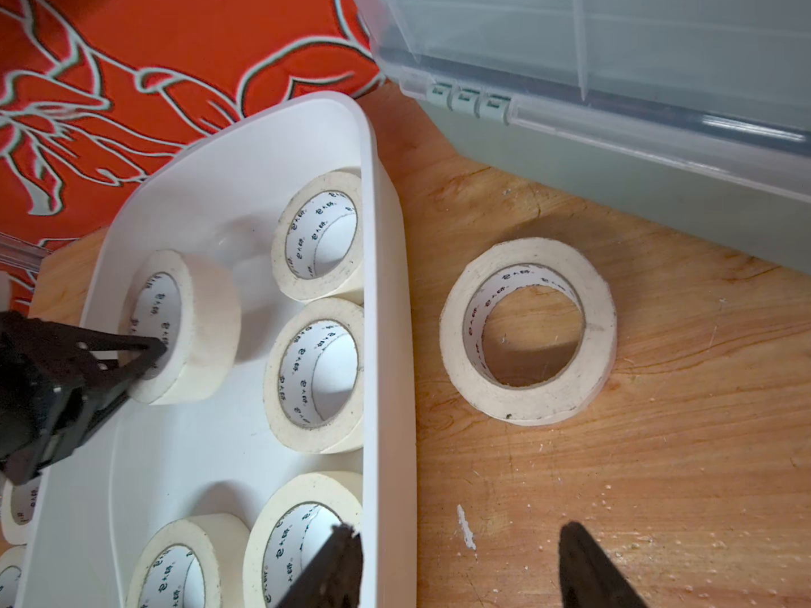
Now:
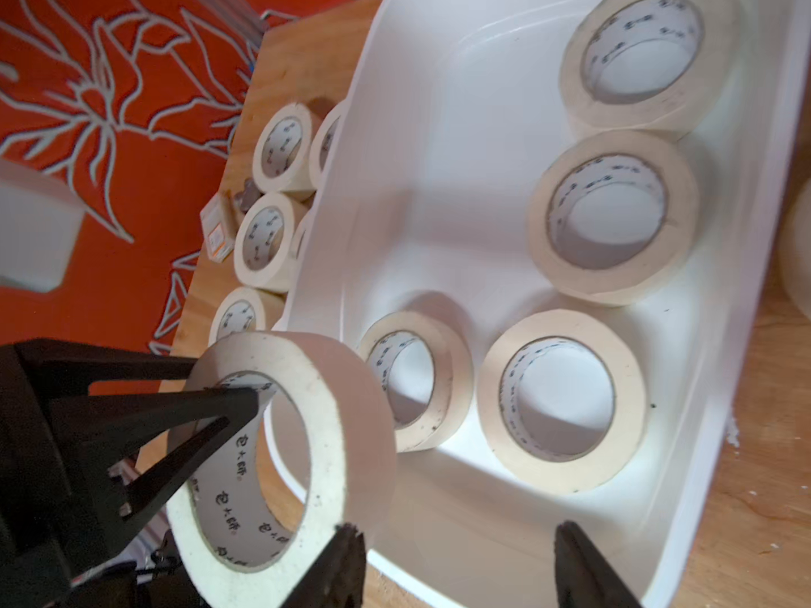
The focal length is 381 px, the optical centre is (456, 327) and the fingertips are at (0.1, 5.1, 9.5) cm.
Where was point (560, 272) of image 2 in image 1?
[295, 438]
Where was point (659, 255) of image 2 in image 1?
[359, 401]
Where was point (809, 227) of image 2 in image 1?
[448, 349]
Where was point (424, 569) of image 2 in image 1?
out of view
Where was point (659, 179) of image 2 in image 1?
[350, 334]
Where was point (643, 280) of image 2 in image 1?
[354, 425]
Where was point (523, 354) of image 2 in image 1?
[278, 531]
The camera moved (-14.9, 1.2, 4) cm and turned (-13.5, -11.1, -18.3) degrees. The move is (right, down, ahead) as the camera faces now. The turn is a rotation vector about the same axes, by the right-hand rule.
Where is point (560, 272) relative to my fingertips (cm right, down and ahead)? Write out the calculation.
Match in image 1: (295, 438)
Lens distortion: small
Corrected for the turn = (295, 438) rotated by (13.5, 11.1, 18.3) degrees = (368, 303)
Parallax in x = 368 - 560 = -192 px
Pixels from centre = 368 - 456 = -88 px
Depth = (focal length × move right - pixels from centre × move ahead) / parallax = (381 × (-14.9) - (-88) × 4) / (-192) = (-5676.9 - (-352)) / (-192) = -5324.9 / (-192) = 27.7 cm
Right of the camera ≈ 7.6 cm
Down from the camera ≈ -3.8 cm
Offset = (right, down, depth) - fingertips = (7.6, -3.8, 27.7) - (0.1, 5.1, 9.5) = (7.5, -8.9, 18.2) cm
Between the fingers? no
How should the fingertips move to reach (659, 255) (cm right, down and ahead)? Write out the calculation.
Match in image 1: (359, 401)
Lens distortion: small
Corrected for the turn = (359, 401) rotated by (13.5, 11.1, 18.3) degrees = (431, 289)
Parallax in x = 431 - 659 = -228 px
Pixels from centre = 431 - 456 = -25 px
Depth = (focal length × move right - pixels from centre × move ahead) / parallax = (381 × (-14.9) - (-25) × 4) / (-228) = (-5676.9 - (-100)) / (-228) = -5576.9 / (-228) = 24.5 cm
Right of the camera ≈ 13.1 cm
Down from the camera ≈ -4.3 cm
Offset = (right, down, depth) - fingertips = (13.1, -4.3, 24.5) - (0.1, 5.1, 9.5) = (13.0, -9.4, 15.0) cm
Between the fingers? no
